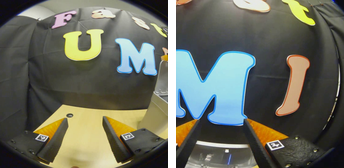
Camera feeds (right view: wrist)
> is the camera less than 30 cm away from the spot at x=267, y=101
No.
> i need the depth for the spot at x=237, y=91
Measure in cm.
30.4 cm.
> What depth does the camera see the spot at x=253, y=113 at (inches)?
13.7 in.
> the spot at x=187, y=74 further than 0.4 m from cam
No.
